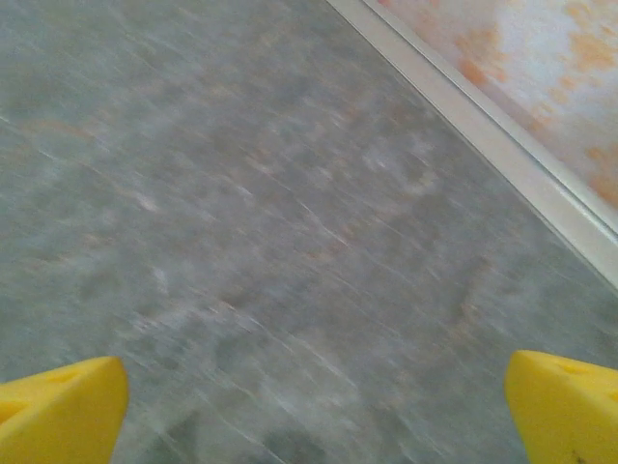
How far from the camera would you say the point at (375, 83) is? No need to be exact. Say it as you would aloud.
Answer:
Two hundred thirty-six millimetres
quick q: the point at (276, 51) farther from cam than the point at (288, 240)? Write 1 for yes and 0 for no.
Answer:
1
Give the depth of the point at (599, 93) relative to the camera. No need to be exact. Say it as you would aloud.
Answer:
Two hundred thirty-eight millimetres
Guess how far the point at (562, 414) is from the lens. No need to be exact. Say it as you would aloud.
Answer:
Seventy-four millimetres
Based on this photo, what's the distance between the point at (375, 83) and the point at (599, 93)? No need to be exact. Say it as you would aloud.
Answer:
One hundred forty-three millimetres
